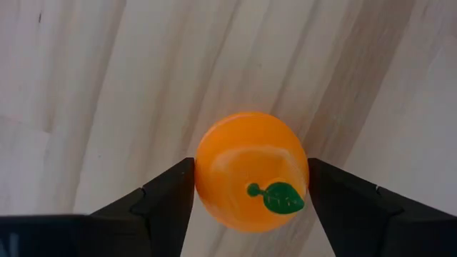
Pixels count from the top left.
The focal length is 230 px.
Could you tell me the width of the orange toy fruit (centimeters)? 4.6cm.
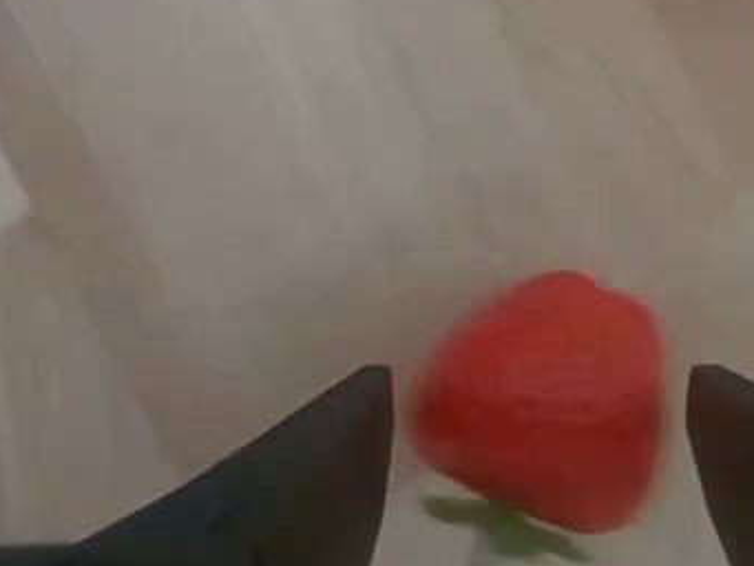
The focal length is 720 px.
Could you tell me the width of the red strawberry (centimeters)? 3.9cm.
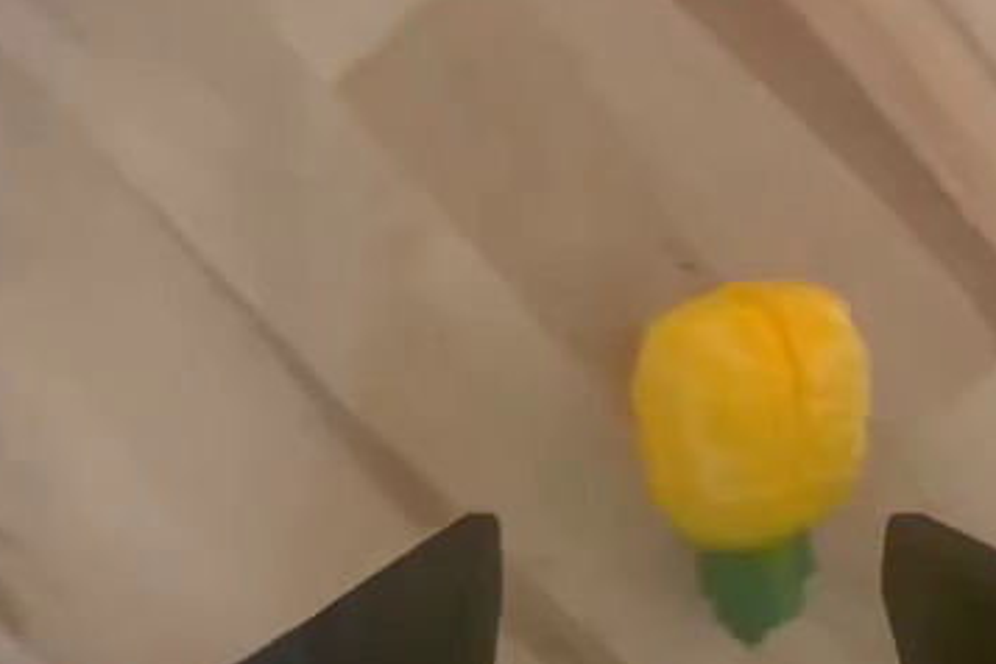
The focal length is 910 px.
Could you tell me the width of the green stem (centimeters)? 2.0cm.
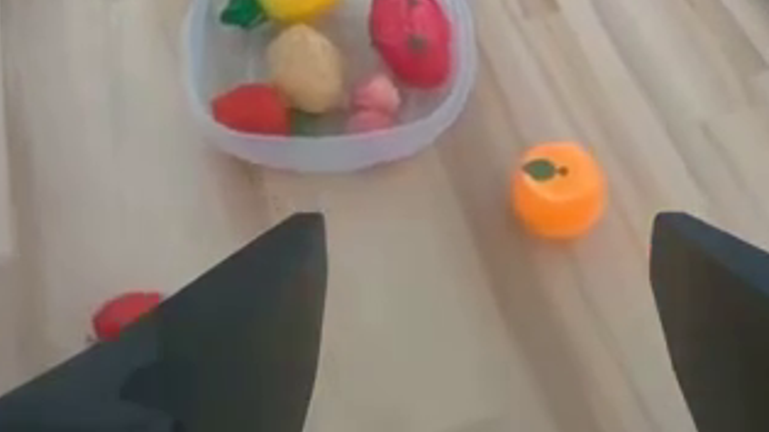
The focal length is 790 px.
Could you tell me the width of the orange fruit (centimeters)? 5.2cm.
